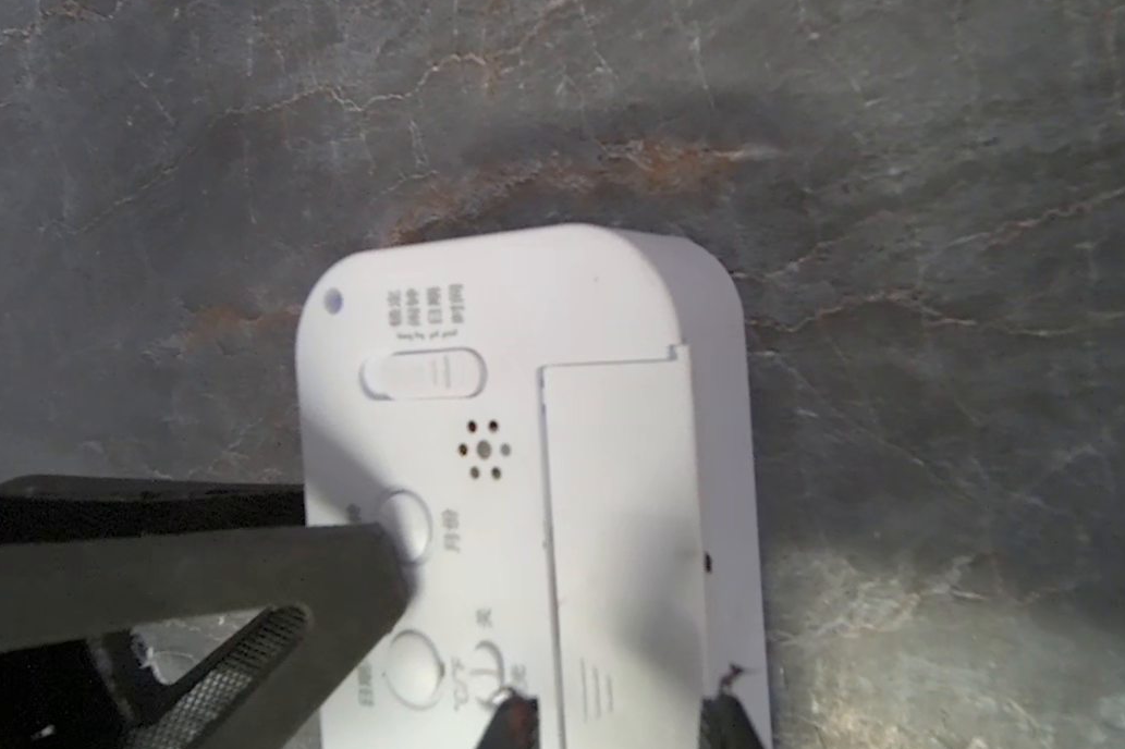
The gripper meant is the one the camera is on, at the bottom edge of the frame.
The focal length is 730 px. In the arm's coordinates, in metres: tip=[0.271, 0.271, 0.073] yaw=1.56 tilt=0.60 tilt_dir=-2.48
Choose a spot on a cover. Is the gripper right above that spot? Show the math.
Cover: at (613, 541)
Where the gripper would land: (652, 694)
Gap right in the picture ≈ -0.006 m
Gap up in the picture ≈ 0.020 m
Picture right, in the arm's axes = (cos(yaw), sin(yaw)) = (cos(1.56), sin(1.56)) = (0.011, 1.000)
Picture up, in the arm's axes = (-sin(yaw), cos(yaw)) = (-1.000, 0.011)
Move = gap right × picture right + gap up × picture up = -0.006 × (0.011, 1.000) + 0.020 × (-1.000, 0.011) = (-0.020, -0.006) m
Target = tip + move = (0.271, 0.271) + (-0.020, -0.006) = (0.251, 0.265) m
Distance to move = √((-0.020)² + (-0.006)²) = 0.021 m
Lined up (within 0.02 m)? 0.021 ≥ 0.02, so no
